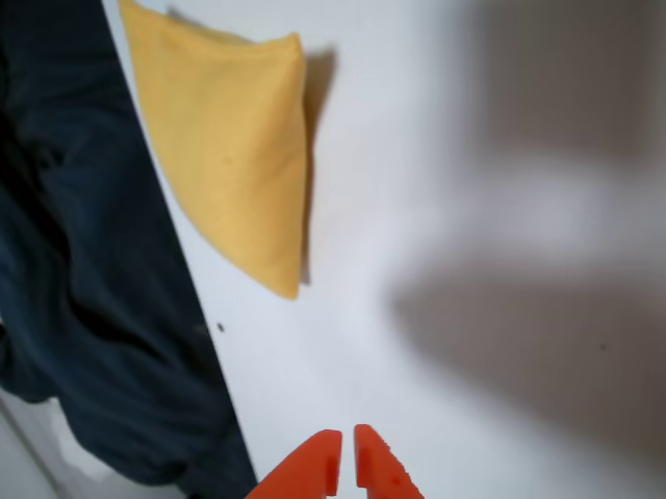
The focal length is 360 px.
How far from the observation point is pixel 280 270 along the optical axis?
14.8 centimetres

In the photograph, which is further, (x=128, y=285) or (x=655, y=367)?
(x=128, y=285)

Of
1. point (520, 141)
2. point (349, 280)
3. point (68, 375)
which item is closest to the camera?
point (520, 141)

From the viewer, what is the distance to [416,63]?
97mm

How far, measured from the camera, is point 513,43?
82 mm

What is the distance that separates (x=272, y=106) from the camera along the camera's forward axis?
10.1cm

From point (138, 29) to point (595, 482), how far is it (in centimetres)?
22.1

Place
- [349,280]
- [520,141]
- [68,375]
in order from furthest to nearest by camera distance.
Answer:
[68,375], [349,280], [520,141]

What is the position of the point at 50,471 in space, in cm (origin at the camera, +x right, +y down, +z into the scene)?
(-92.5, 71.7, 116.8)

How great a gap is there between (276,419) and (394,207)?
20.3 cm

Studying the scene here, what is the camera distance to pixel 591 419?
0.354 ft

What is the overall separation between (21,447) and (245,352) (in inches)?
53.91

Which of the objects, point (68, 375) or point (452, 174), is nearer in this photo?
point (452, 174)

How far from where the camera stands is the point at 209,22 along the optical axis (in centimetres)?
13.9

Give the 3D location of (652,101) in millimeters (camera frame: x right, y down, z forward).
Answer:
(65, -31, 72)

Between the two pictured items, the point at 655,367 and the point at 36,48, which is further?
the point at 36,48

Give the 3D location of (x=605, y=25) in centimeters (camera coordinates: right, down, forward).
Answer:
(5.5, -4.6, 7.2)

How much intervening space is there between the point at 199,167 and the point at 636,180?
128mm

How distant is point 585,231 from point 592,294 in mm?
18

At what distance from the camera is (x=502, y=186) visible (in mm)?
96

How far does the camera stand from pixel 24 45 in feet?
1.064

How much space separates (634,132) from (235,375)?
0.279m

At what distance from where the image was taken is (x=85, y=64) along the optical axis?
302 millimetres
